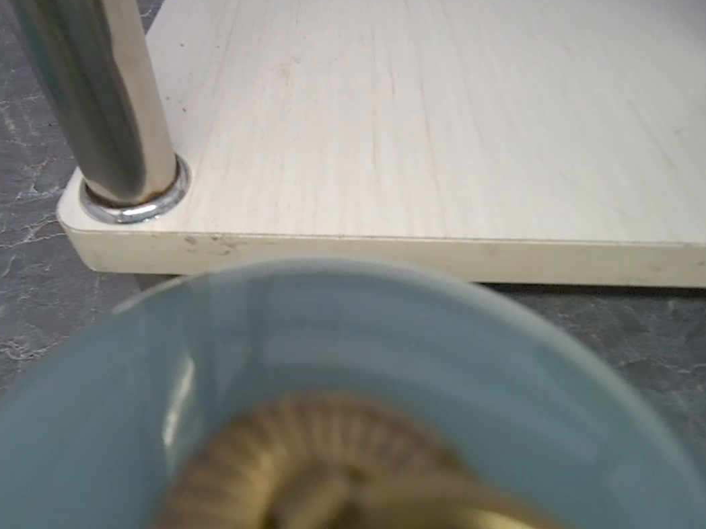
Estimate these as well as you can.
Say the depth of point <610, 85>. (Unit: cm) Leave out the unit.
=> 17.2
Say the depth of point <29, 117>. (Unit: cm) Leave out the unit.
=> 25.6
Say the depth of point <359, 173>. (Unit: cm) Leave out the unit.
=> 13.5
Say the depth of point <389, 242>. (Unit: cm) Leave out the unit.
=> 12.0
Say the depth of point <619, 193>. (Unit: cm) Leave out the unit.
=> 13.6
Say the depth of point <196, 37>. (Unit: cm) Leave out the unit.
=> 18.3
